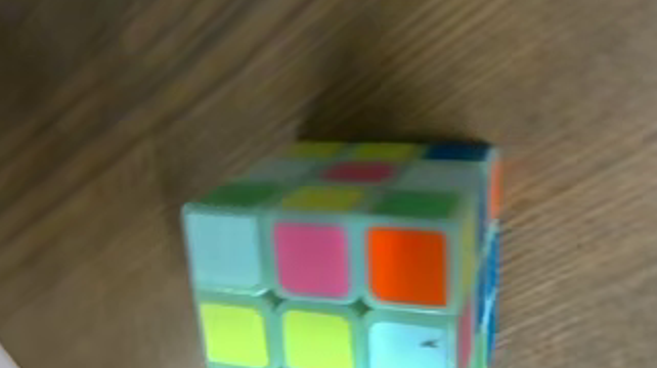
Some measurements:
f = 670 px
1. Is the distance from the camera to the surface at column 473, row 5 greater than the distance to the surface at column 142, row 99? (Y/N)
N
2. Now find how far the surface at column 101, row 201 is from the surface at column 93, row 35. Roughly is fine. Tell me briefly.
Just about 52 millimeters.
3. Say the depth of the surface at column 33, row 299. Roughly is fine. Tell me briefly.
Around 242 millimeters.
4. More than 140 millimeters between the camera and the surface at column 101, row 201? (Y/N)
Y
5. quick check: the surface at column 93, row 35 or the surface at column 400, row 230 closer to cam? Answer in a sentence.
I'd say the surface at column 400, row 230.
